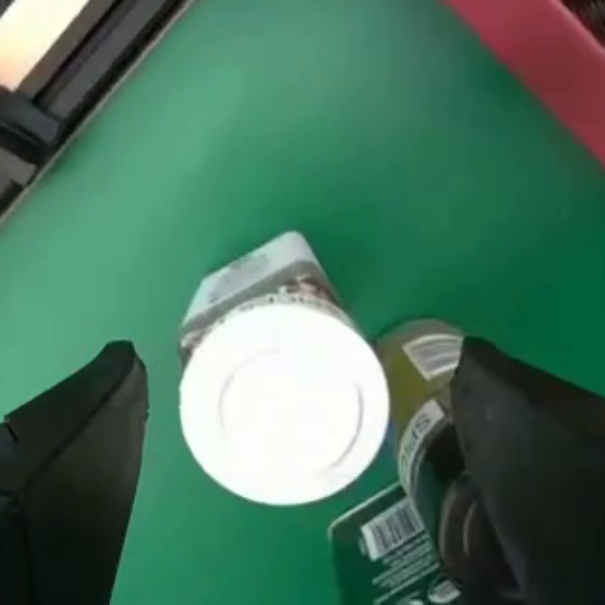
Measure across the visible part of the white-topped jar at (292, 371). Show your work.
Actual span ≈ 4.7 cm
Opposite edges: (185, 436), (360, 331)
Span in pixels = √((360 - 185)² + (436 - 331)²) = 204 px
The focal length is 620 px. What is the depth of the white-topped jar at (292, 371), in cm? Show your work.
Distance from the camera = focal length × actual span / span in pixels = 620 × 4.7 / 204 = 14.3 cm
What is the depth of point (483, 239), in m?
0.24
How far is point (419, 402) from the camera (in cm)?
17.9
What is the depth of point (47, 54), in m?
0.21
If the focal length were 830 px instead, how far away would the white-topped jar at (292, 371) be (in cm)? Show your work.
Distance from the camera = focal length × actual span / span in pixels = 830 × 4.7 / 204 = 19.1 cm
